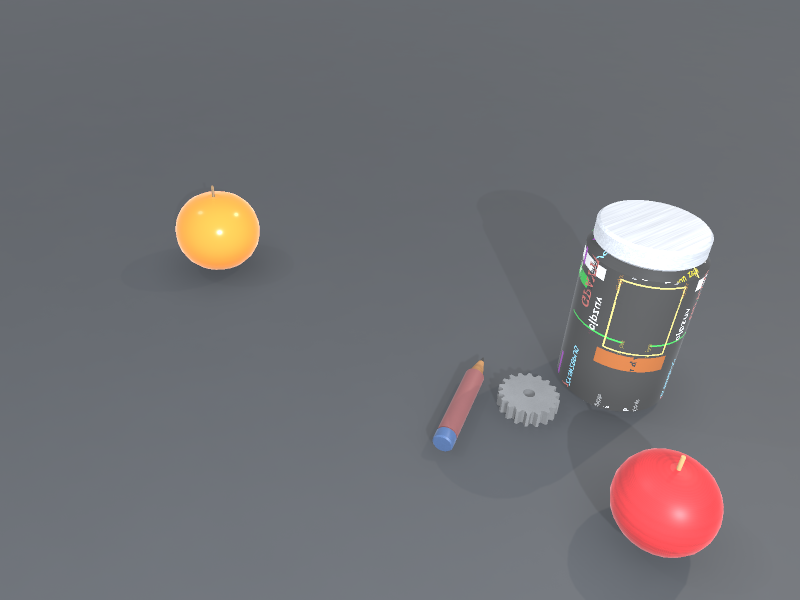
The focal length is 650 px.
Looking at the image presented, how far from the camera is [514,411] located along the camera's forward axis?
0.468 m

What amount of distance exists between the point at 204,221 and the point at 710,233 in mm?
405

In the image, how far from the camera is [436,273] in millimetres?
629

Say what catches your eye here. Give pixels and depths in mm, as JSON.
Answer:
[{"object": "jar", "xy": [633, 303], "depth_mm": 423}, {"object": "marker", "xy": [459, 408], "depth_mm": 459}]

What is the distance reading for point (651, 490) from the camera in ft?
1.181

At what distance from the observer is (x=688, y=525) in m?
0.352

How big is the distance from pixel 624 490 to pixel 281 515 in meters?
0.204

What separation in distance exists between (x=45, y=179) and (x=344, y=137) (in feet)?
1.243

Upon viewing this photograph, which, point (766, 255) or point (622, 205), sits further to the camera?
point (766, 255)

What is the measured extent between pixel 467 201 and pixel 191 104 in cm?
49.9

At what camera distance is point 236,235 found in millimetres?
583

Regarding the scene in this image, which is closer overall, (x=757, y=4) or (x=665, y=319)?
(x=665, y=319)

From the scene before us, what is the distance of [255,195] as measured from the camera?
2.466ft

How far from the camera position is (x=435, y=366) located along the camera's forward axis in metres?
0.517

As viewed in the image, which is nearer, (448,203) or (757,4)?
(448,203)

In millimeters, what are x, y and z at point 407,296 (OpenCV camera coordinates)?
(7, -3, 595)

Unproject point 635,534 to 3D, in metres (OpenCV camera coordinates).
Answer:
(0.133, 0.132, 0.367)

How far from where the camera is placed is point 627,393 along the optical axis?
464mm
